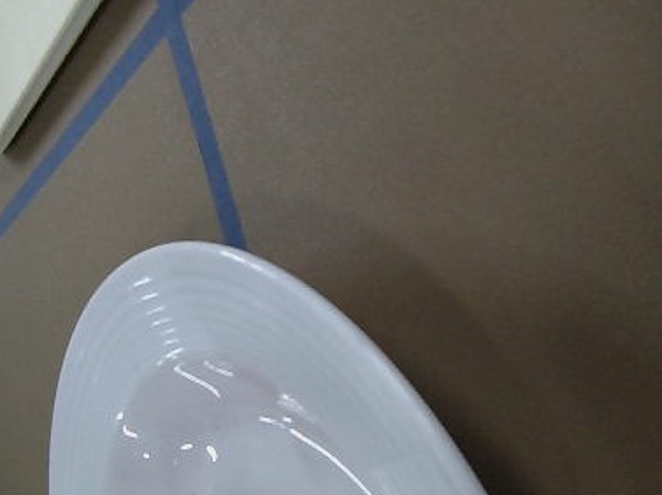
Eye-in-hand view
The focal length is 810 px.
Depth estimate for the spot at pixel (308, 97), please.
~0.215m
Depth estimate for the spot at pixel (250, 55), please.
~0.232m
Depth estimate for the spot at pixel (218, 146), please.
~0.249m
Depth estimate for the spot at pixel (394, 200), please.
~0.195m
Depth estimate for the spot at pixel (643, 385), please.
~0.153m
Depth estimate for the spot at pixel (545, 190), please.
~0.164m
